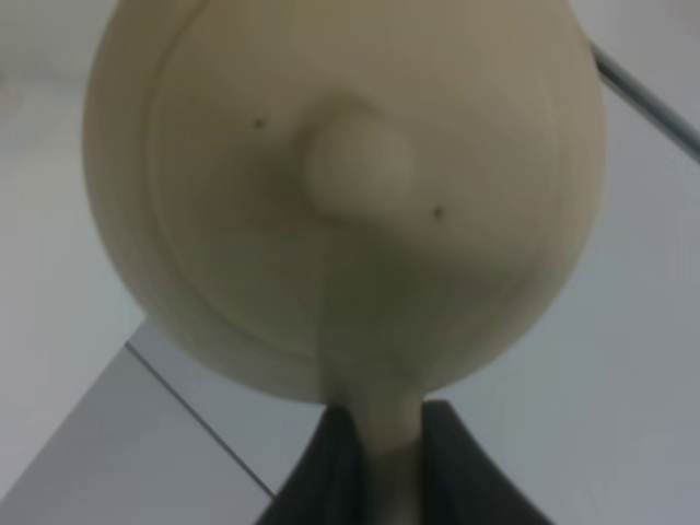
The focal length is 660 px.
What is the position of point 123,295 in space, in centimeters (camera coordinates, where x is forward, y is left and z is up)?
(41.1, 14.0, -1.8)

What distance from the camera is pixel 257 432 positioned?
526 millimetres

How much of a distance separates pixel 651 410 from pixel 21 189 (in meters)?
0.379

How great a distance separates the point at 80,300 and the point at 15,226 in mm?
110

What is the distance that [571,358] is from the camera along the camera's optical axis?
1.405 ft

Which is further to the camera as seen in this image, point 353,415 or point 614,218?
point 614,218

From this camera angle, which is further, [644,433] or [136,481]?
[136,481]

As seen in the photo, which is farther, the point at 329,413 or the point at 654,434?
the point at 654,434

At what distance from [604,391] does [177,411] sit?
324 mm

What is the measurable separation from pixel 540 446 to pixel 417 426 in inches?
14.84

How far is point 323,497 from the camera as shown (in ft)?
0.280

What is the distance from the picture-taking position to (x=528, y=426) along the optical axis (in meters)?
0.446

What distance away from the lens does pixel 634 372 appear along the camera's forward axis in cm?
42.0

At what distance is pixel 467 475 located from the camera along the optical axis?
0.090 m

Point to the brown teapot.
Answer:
[345,197]

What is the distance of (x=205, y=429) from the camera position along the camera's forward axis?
0.534 m

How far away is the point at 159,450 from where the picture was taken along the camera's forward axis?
0.542m

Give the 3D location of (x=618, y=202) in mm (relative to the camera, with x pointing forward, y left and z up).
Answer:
(392, -160, 38)
